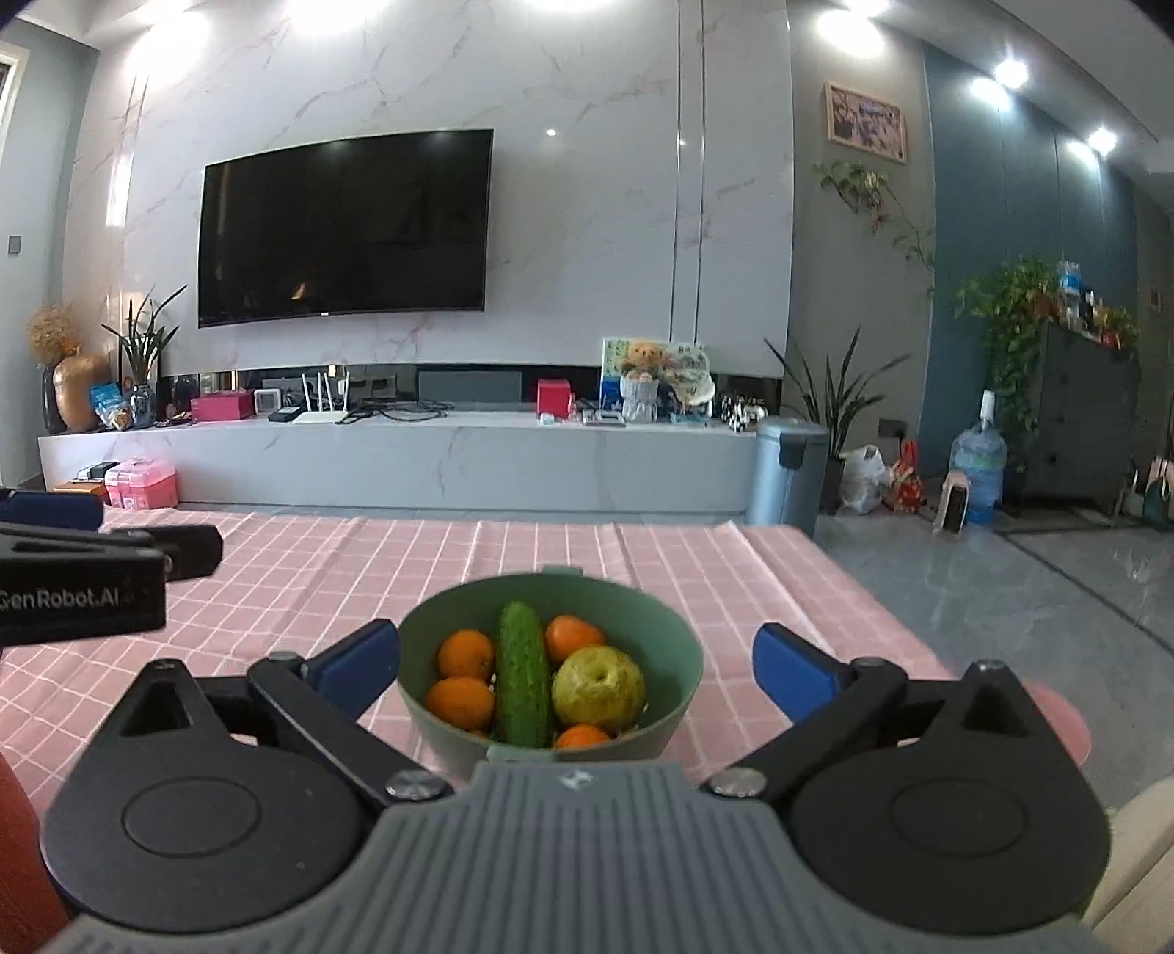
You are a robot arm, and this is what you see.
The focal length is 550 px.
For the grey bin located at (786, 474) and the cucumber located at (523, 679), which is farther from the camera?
The grey bin

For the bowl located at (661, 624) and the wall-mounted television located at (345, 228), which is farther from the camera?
The wall-mounted television

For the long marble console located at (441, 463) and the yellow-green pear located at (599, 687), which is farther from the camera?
The long marble console

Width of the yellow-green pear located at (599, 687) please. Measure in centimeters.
Approx. 6.0 centimeters

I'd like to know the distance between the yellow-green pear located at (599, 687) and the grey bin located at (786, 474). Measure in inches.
Approx. 56.3 inches

